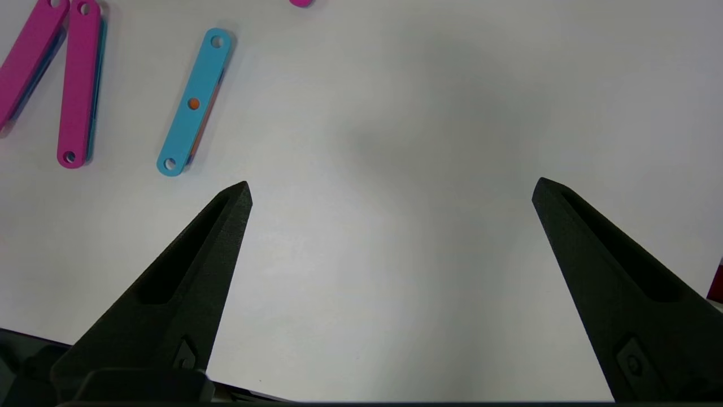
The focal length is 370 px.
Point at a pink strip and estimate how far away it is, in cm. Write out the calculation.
Position in the image: (79, 86)
Opposite edges: (64, 82), (94, 85)
Apparent size = √((94 - 64)² + (85 - 82)²) = 30 px
True size ≈ 2.3 cm
Depth = focal length · true size / apparent size = 370 · 2.3 / 30 = 28.4 cm
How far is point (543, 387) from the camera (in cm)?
32.4
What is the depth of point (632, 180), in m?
0.31
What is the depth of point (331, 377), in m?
0.32
